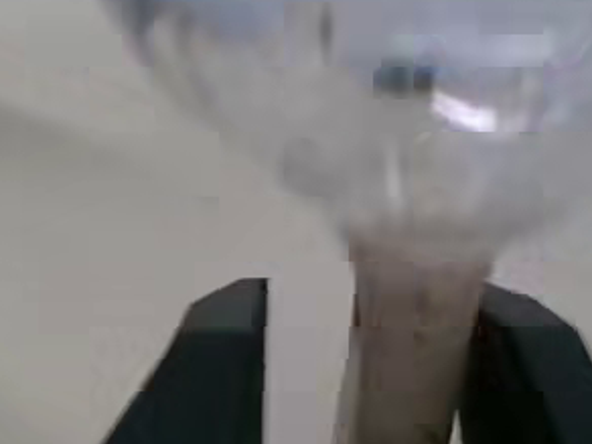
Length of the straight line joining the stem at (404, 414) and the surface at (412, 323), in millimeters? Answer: 12mm
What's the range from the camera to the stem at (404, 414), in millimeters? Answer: 83mm
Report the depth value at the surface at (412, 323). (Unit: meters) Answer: 0.077m
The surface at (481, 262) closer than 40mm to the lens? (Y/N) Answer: N
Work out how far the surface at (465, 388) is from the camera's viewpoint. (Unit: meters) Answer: 0.088m
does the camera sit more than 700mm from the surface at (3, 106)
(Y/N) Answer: N
